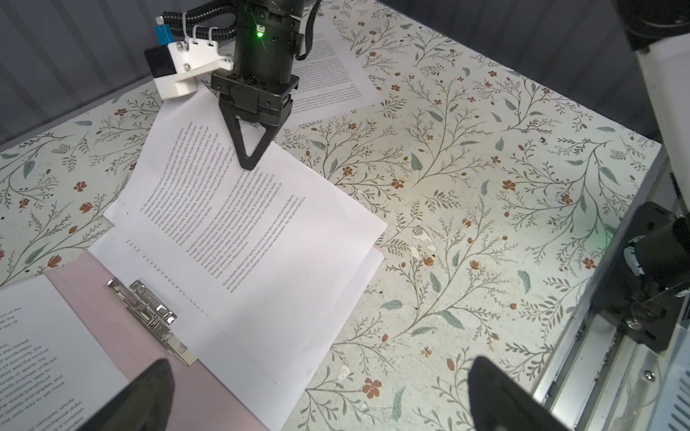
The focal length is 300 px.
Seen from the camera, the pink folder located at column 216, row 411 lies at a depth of 29 cm.
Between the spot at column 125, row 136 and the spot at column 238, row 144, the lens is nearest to the spot at column 238, row 144.
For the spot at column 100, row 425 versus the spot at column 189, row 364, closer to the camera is the spot at column 100, row 425.
